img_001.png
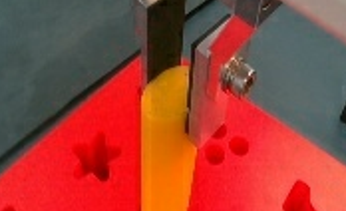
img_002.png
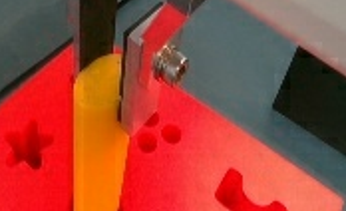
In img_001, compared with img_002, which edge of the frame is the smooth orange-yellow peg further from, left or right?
left
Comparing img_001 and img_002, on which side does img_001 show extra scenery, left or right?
left
